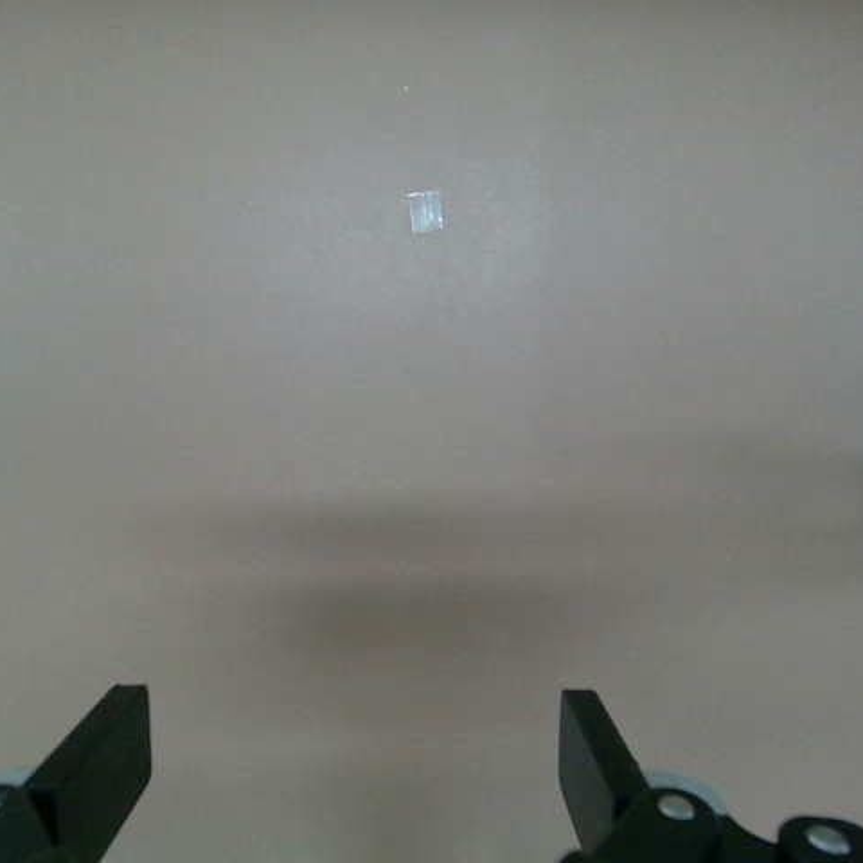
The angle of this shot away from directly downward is 7 degrees.
